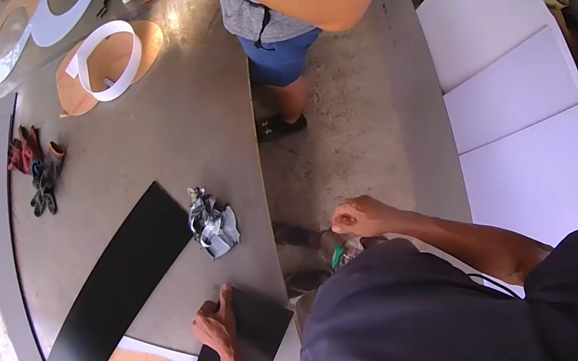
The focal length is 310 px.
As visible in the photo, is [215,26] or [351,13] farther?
[215,26]

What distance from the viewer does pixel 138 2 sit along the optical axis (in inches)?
29.12

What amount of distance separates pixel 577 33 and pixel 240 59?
1.212m

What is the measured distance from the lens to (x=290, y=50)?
656 millimetres

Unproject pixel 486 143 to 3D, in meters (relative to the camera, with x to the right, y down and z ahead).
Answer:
(0.753, -0.134, 1.023)

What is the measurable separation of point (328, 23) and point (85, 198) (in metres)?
0.653

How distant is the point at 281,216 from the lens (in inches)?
55.60

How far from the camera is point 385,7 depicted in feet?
4.812

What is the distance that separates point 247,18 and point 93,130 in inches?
18.56

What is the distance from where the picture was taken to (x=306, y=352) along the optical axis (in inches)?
15.05

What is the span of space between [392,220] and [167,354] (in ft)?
1.877

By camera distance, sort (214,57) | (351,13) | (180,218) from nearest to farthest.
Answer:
(351,13)
(180,218)
(214,57)

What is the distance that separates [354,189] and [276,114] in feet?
1.665

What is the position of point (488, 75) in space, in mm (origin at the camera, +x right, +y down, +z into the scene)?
(723, -385, 930)

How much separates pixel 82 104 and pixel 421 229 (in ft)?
2.752

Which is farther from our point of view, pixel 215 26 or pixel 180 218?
pixel 215 26

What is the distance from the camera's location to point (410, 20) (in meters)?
1.312

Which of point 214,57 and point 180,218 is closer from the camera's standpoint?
point 180,218

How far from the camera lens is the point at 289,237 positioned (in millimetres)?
1308

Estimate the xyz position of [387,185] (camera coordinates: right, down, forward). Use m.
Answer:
(0.471, 0.028, 1.448)

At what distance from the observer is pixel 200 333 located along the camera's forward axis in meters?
0.546

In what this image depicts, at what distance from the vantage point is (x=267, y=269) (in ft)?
2.079

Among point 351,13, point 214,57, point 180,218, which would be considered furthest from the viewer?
point 214,57
